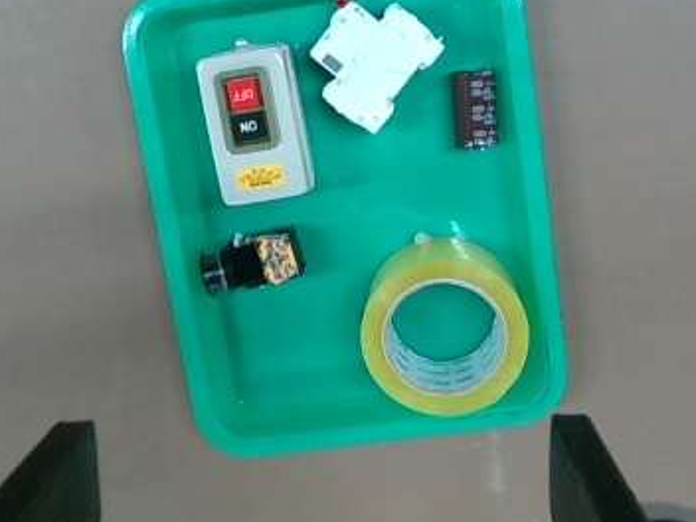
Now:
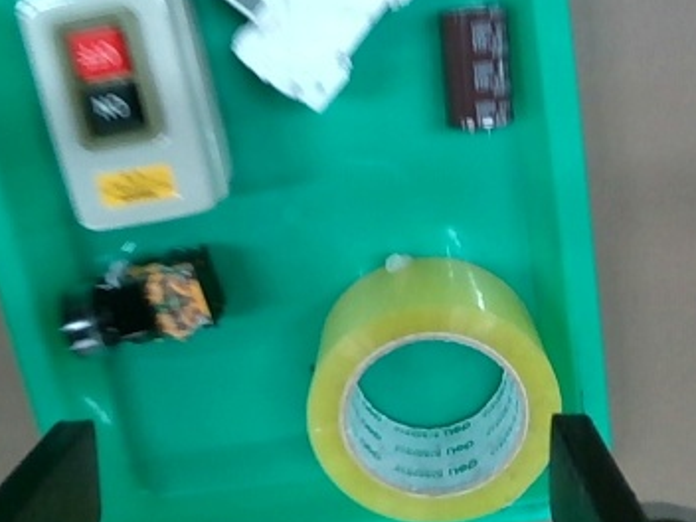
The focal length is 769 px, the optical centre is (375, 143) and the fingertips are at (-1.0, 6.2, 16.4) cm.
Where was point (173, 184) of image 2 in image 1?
[282, 176]
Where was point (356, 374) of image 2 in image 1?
[393, 307]
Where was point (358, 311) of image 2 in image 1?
[395, 268]
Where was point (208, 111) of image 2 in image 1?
[304, 133]
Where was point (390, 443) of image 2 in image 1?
[414, 365]
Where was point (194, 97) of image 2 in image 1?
[297, 123]
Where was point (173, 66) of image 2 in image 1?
[286, 103]
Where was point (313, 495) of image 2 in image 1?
[359, 404]
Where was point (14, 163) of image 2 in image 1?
[177, 165]
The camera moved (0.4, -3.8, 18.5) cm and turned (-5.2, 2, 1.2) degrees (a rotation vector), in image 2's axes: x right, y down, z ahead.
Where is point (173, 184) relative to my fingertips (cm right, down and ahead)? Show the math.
In image 1: (282, 176)
Lens distortion: small
Without the rotation = (282, 176) rotated by (5.2, -2, -1.2) degrees = (255, 108)
Parallax in x = 255 - 173 = 82 px
Pixels from centre = 255 - 375 = -120 px
Depth = (focal length × move right - pixels from centre × move ahead) / parallax = (769 × 0.4 - (-120) × 18.5) / 82 = (307.6 - (-2220)) / 82 = 2527.6 / 82 = 30.8 cm
Right of the camera = (x - centre x) × depth / focal length = (173 - 375) × 30.8 / 769 = -8.1 cm
Down from the camera = (y - centre y) × depth / focal length = (184 - 143) × 30.8 / 769 = 1.6 cm
From the fingertips = (right, down, depth) - fingertips = (-8.1, 1.6, 30.8) - (-1.0, 6.2, 16.4) = (-7.1, -4.6, 14.4) cm
Would the fingertips close on that exact spot? no
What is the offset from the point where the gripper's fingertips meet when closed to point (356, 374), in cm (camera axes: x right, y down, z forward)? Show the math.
In image 1: (393, 307)
Lens distortion: small
Without the rotation = (393, 307) rotated by (5.2, -2, -1.2) degrees = (369, 235)
Parallax in y = 235 - 374 = -139 px
Pixels from centre = 235 - 143 = 92 px
Depth = (focal length × move down - pixels from centre × move ahead) / parallax = (769 × (-3.8) - 92 × 18.5) / (-139) = (-2922.2 - 1702) / (-139) = -4624.2 / (-139) = 33.3 cm
Right of the camera = (x - centre x) × depth / focal length = (356 - 375) × 33.3 / 769 = -0.8 cm
Down from the camera = (y - centre y) × depth / focal length = (374 - 143) × 33.3 / 769 = 10.0 cm
From the fingertips = (right, down, depth) - fingertips = (-0.8, 10.0, 33.3) - (-1.0, 6.2, 16.4) = (0.2, 3.8, 16.9) cm
Would the fingertips close on that exact spot? no
